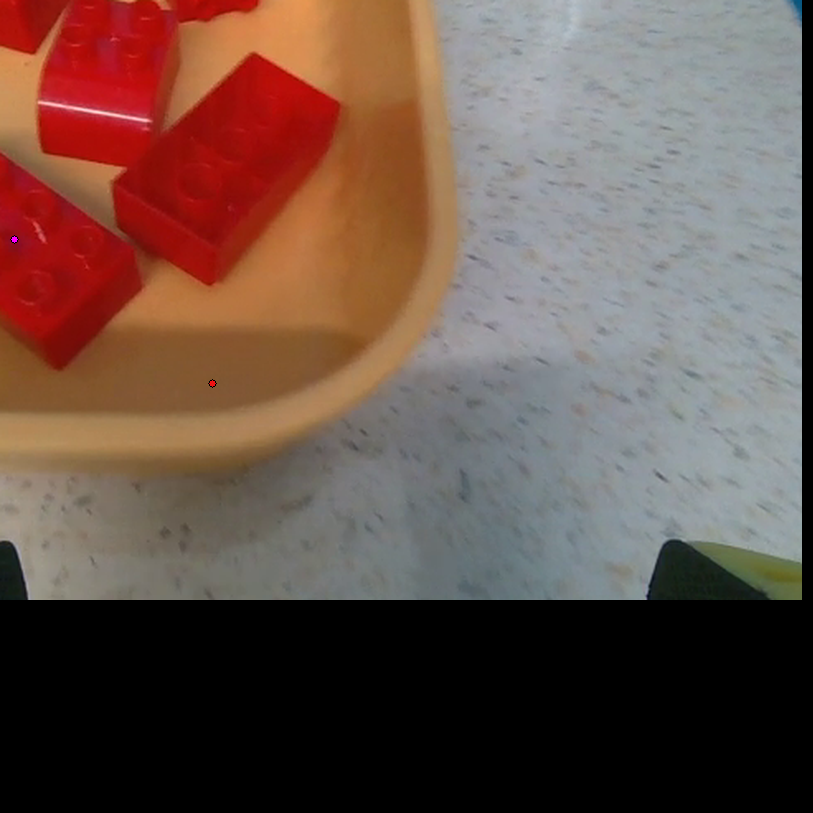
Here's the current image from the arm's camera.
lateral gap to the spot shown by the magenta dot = Left 77 mm
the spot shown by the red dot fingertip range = 84 mm
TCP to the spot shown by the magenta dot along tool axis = 80 mm
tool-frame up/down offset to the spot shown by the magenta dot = Up 25 mm
